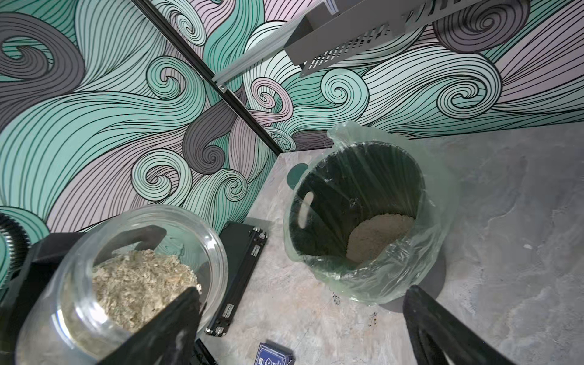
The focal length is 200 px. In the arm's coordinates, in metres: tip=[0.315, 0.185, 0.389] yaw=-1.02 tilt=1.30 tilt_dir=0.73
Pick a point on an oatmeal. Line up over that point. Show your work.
Oatmeal: pixel (139, 284)
Spot straight below the gripper: below the image
Gap right in the image ≈ -0.120 m
Gap up in the image ≈ 0.019 m
Image right, in the arm's axes = (cos(yaw), sin(yaw)) = (cos(-1.02), sin(-1.02)) = (0.523, -0.852)
Image up, in the arm's axes = (-sin(yaw), cos(yaw)) = (0.852, 0.523)
Move = gap right * image right + gap up * image up = -0.120 * (0.523, -0.852) + 0.019 * (0.852, 0.523) = (-0.047, 0.112) m
Target = tip + move = (0.315, 0.185) + (-0.047, 0.112) = (0.268, 0.297) m
Length of the move = sqrt((-0.047)^2 + 0.112^2) = 0.121 m
Lined up already (within 0.02 m)? 0.121 >= 0.02, so no
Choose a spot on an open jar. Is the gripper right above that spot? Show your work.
Open jar: pixel (142, 252)
Spot straight below the gripper: below the image
Gap right in the image ≈ -0.124 m
Gap up in the image ≈ 0.040 m
Image right, in the arm's axes = (cos(yaw), sin(yaw)) = (cos(-1.02), sin(-1.02)) = (0.523, -0.852)
Image up, in the arm's axes = (-sin(yaw), cos(yaw)) = (0.852, 0.523)
Move = gap right * image right + gap up * image up = -0.124 * (0.523, -0.852) + 0.040 * (0.852, 0.523) = (-0.031, 0.127) m
Target = tip + move = (0.315, 0.185) + (-0.031, 0.127) = (0.284, 0.312) m
Length of the move = sqrt((-0.031)^2 + 0.127^2) = 0.131 m
Lined up (within 0.02 m)? 0.131 >= 0.02, so no
